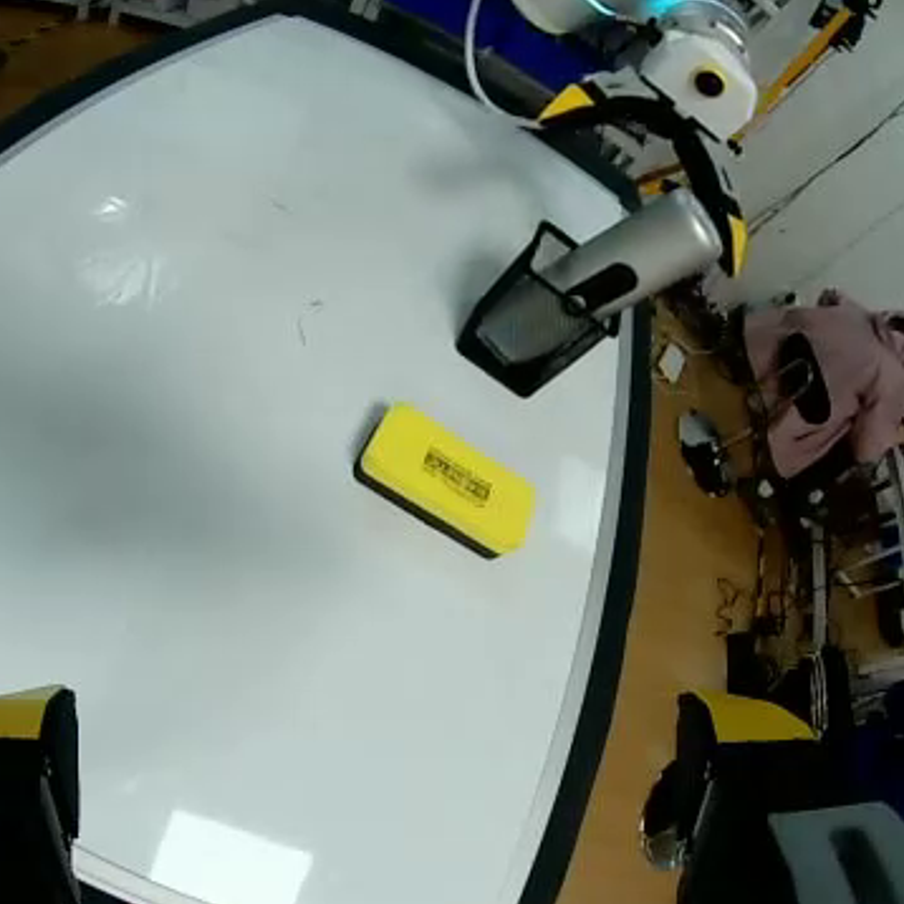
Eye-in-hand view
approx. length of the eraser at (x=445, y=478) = 0.11 metres
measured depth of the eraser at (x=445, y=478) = 0.31 metres
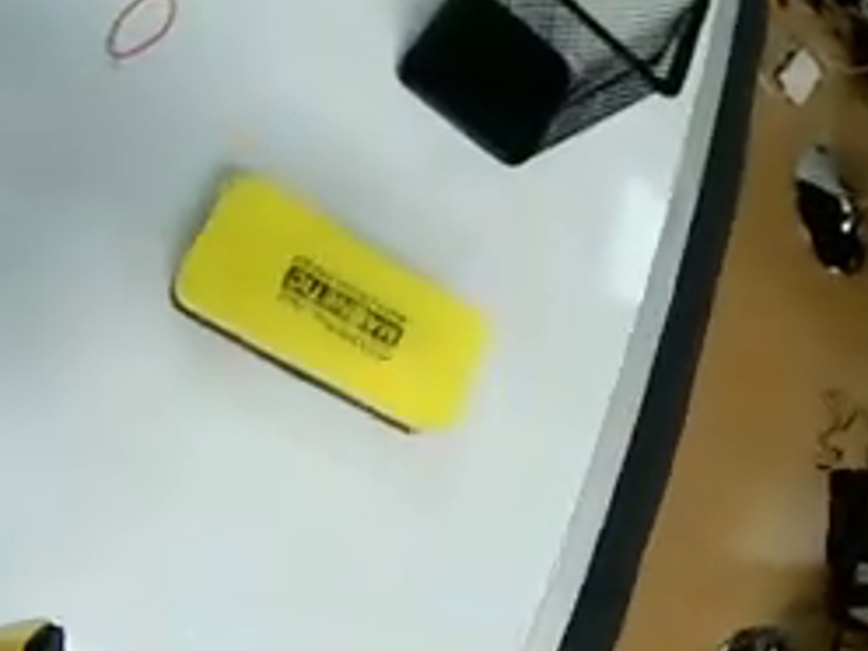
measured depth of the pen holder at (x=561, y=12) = 0.23 metres
